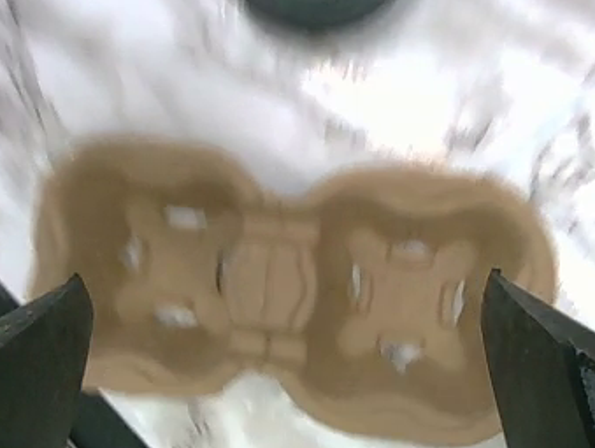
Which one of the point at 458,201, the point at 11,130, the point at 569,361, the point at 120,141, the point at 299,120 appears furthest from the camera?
the point at 11,130

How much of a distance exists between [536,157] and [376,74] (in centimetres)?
8.1

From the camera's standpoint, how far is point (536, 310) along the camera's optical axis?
12.3 centimetres

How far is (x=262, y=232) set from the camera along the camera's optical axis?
0.28 m

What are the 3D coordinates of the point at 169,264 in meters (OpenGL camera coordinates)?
(-0.060, -0.019, -0.326)

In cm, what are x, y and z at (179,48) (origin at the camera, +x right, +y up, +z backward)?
(-5.7, 8.5, -33.2)

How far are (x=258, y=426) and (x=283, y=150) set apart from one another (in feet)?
0.42

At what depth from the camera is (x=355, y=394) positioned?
27.1 cm

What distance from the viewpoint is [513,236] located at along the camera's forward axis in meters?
0.26

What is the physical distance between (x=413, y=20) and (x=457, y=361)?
0.507ft

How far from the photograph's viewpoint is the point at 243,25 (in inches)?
12.88

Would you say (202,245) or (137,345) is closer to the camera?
(137,345)

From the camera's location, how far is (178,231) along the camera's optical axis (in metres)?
0.33

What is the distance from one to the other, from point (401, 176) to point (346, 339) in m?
0.08

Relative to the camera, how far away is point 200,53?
33.0 cm

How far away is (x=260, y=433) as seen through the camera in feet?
1.04

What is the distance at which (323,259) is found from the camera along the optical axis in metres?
0.29

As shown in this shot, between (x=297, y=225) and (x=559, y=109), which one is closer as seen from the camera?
(x=297, y=225)

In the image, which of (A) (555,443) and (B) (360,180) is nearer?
(A) (555,443)

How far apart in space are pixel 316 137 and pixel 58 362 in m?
0.20

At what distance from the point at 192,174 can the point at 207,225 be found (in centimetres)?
4.5

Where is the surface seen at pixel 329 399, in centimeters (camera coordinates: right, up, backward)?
(1.2, -6.8, -26.9)

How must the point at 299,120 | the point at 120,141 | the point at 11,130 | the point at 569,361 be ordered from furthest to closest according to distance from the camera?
the point at 11,130 → the point at 299,120 → the point at 120,141 → the point at 569,361
